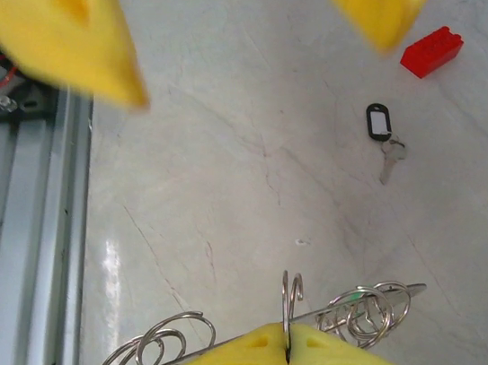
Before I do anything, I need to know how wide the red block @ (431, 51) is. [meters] 0.037 m.
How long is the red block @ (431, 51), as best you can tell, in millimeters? 68 mm.
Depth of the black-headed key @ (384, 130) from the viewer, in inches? 13.2 in.
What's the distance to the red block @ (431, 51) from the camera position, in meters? 0.370 m.
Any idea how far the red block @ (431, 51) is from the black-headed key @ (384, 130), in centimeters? 11.6 cm.
